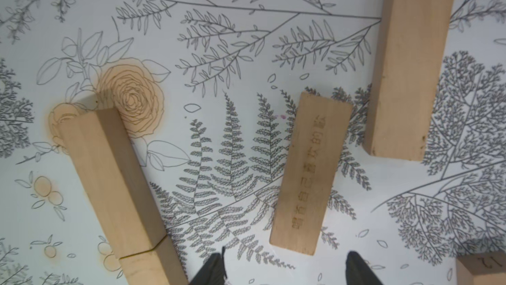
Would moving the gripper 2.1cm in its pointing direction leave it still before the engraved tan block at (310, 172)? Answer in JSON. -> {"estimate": true}
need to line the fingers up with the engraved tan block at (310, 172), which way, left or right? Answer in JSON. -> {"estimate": "right"}
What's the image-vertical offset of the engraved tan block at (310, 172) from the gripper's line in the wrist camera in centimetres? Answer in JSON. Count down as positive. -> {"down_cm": -2.1}
